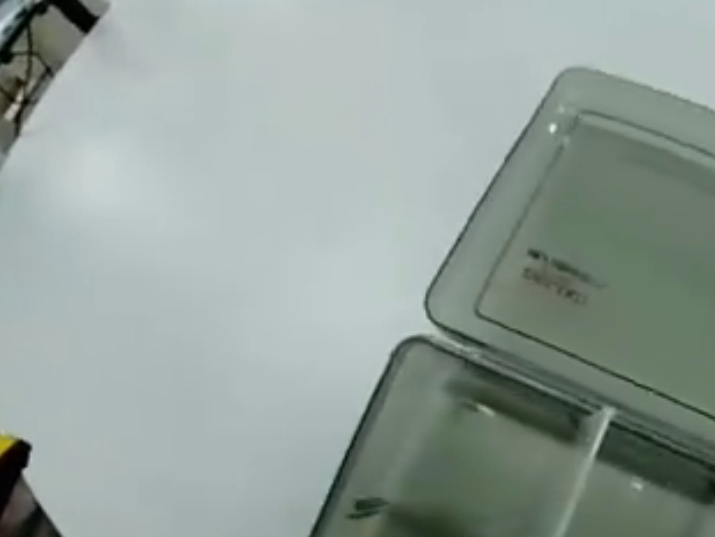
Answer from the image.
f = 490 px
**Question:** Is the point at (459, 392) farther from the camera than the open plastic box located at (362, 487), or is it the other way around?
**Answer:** The point at (459, 392)

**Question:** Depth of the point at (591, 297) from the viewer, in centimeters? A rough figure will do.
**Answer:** Approximately 13cm

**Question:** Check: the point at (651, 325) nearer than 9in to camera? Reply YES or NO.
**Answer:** YES

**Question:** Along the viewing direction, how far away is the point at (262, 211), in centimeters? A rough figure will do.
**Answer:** Approximately 24cm

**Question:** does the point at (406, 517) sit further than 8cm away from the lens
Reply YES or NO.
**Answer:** YES

